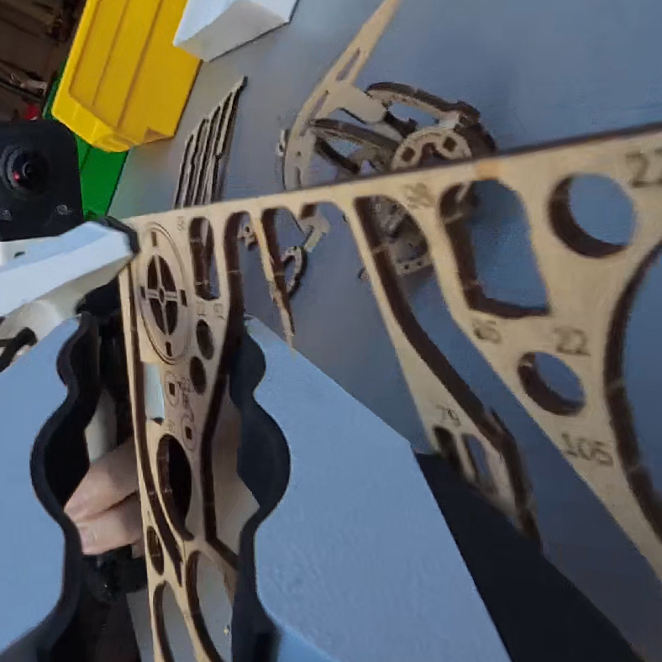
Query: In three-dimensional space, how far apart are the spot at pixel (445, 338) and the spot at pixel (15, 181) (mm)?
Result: 185
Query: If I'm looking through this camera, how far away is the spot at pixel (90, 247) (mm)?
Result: 152
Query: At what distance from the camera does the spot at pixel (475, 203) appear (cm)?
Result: 20.7
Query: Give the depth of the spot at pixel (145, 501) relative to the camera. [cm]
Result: 16.4
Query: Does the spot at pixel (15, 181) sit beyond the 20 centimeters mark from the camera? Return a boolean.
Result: True
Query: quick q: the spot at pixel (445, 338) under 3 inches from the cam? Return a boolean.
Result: False
